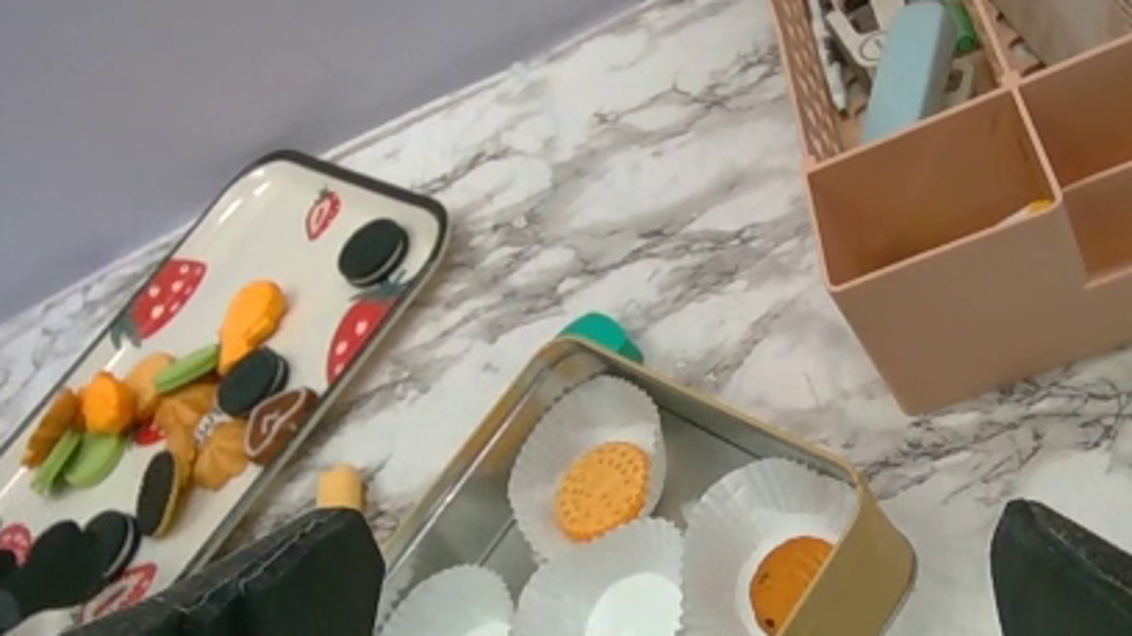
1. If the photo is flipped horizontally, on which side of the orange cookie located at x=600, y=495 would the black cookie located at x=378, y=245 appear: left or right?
right
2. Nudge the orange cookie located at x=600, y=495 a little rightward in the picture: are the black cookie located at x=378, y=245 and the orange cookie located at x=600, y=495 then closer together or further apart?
further apart
